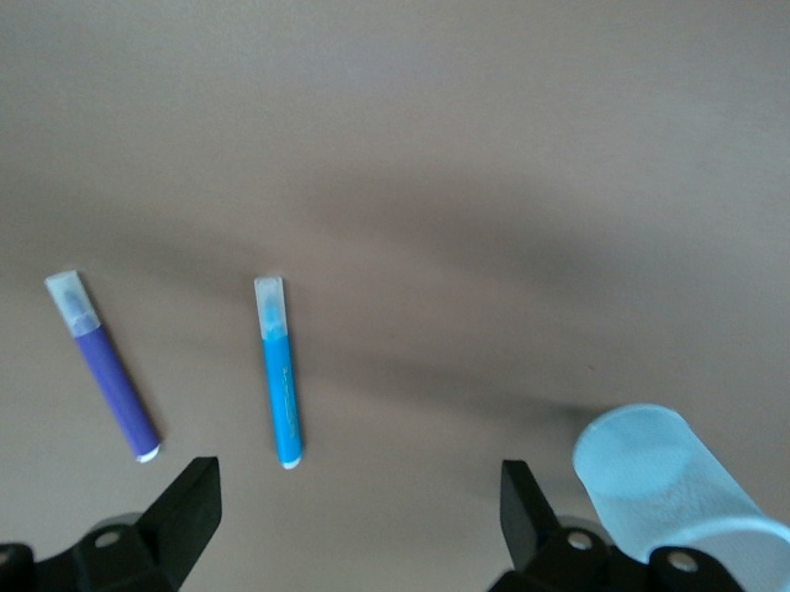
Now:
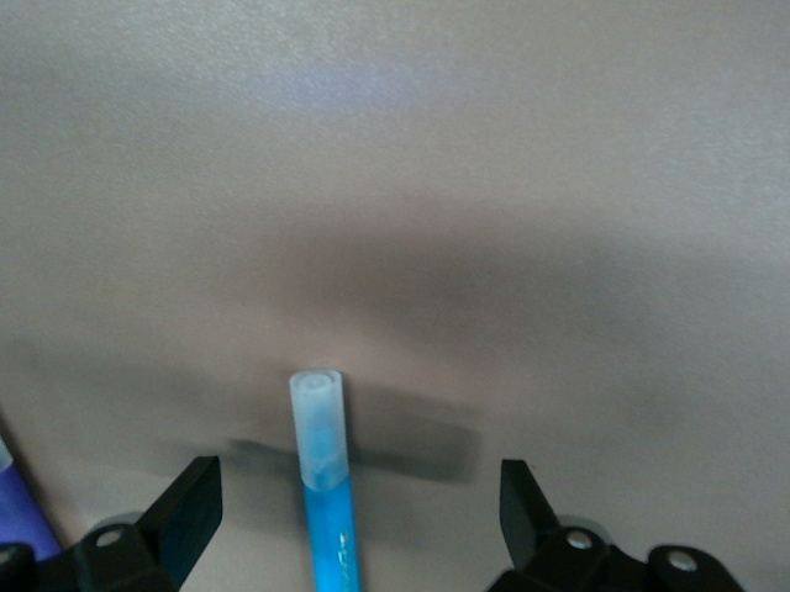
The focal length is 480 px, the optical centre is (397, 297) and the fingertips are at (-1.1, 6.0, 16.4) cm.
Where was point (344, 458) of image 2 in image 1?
[285, 323]
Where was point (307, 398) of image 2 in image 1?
[263, 289]
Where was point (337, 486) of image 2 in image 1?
[280, 338]
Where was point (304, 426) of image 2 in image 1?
[261, 304]
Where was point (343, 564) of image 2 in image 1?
[285, 384]
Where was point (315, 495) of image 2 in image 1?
[268, 343]
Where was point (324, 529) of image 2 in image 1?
[273, 363]
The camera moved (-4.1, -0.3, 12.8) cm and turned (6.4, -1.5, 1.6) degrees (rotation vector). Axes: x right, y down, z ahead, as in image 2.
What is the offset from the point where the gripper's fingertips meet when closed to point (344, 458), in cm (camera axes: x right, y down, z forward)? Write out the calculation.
Match in image 1: (285, 323)
Lens distortion: small
Corrected for the turn = (285, 323) rotated by (-6.4, 1.5, -1.6) degrees = (298, 380)
Disparity in y = 380 − 458 = -78 px
Pixels from centre = 380 − 297 = 83 px
Depth = (focal length × move down − pixels from centre × move ahead) / disparity = (480 × (-0.3) − 83 × 12.8) / (-78) = (-144 − 1062.4) / (-78) = -1206.4 / (-78) = 15.5 cm
Right of the camera = (x − centre x) × depth / focal length = (344 − 397) × 15.5 / 480 = -1.7 cm
Down from the camera = (y − centre y) × depth / focal length = (458 − 297) × 15.5 / 480 = 5.2 cm
From the fingertips = (right, down, depth) − fingertips = (-1.7, 5.2, 15.5) − (-1.1, 6.0, 16.4) = (-0.6, -0.8, -0.9) cm
Between the fingers? yes
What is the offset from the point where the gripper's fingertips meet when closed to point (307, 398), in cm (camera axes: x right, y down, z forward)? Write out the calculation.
Match in image 1: (263, 289)
Lens distortion: small
Corrected for the turn = (263, 289) rotated by (-6.4, 1.5, -1.6) degrees = (276, 346)
Disparity in y = 346 − 398 = -52 px
Pixels from centre = 346 − 297 = 49 px
Depth = (focal length × move down − pixels from centre × move ahead) / disparity = (480 × (-0.3) − 49 × 12.8) / (-52) = (-144 − 627.2) / (-52) = -771.2 / (-52) = 14.8 cm
Right of the camera = (x − centre x) × depth / focal length = (307 − 397) × 14.8 / 480 = -2.8 cm
Down from the camera = (y − centre y) × depth / focal length = (398 − 297) × 14.8 / 480 = 3.1 cm
From the fingertips = (right, down, depth) − fingertips = (-2.8, 3.1, 14.8) − (-1.1, 6.0, 16.4) = (-1.7, -2.9, -1.6) cm
Between the fingers? no
